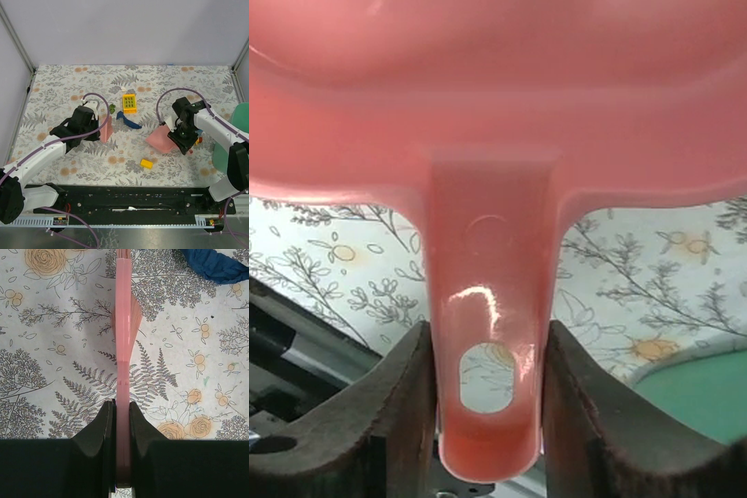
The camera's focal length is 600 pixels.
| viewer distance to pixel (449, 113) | 11.3 centimetres. |
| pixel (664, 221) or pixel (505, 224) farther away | Pixel (664, 221). |
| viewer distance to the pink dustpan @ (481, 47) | 11.5 centimetres. |
